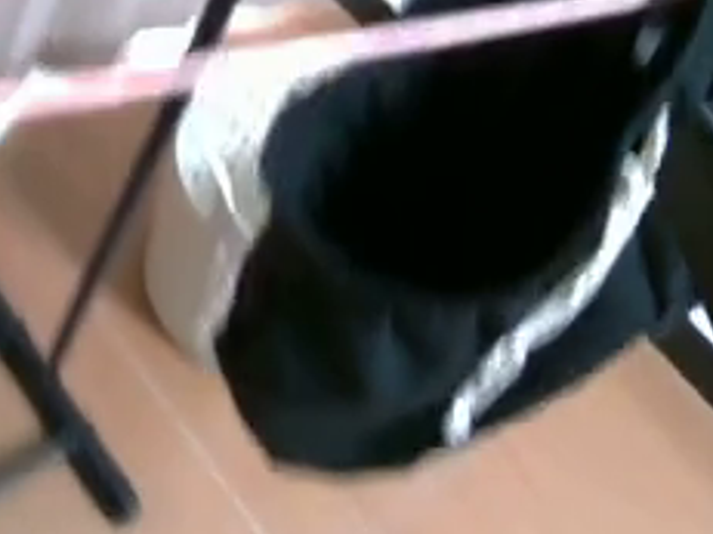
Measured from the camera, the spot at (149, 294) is 1431 mm away.
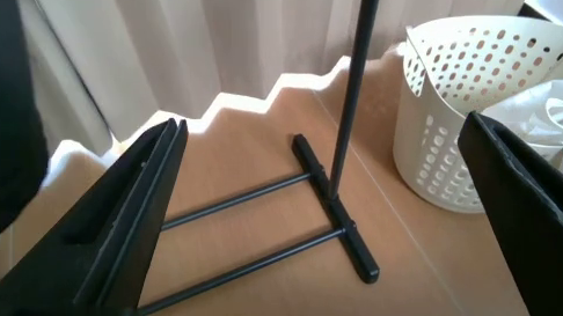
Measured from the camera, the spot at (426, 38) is 859 mm away.
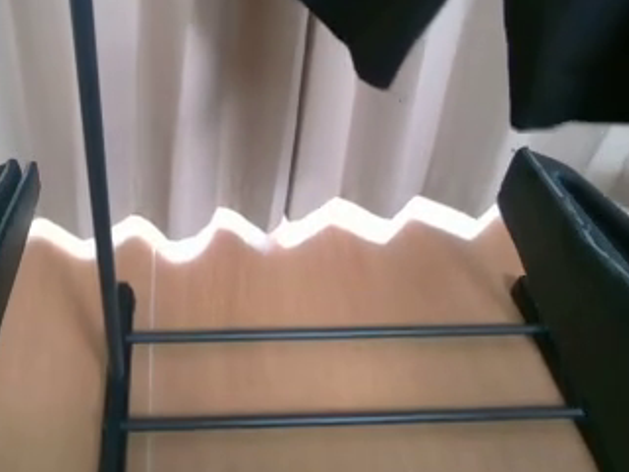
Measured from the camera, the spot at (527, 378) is 1186 mm away.
